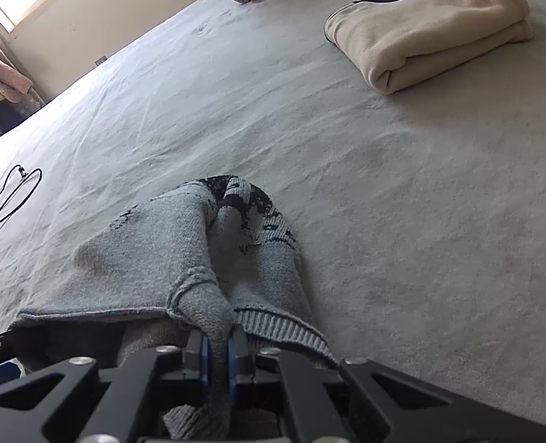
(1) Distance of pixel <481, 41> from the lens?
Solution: ~30.8 centimeters
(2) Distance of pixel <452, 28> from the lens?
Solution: ~30.1 centimeters
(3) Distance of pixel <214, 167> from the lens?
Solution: ~40.7 centimeters
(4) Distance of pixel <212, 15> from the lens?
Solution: ~96.0 centimeters
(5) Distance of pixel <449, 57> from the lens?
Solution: ~32.1 centimeters
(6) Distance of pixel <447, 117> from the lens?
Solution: ~29.7 centimeters
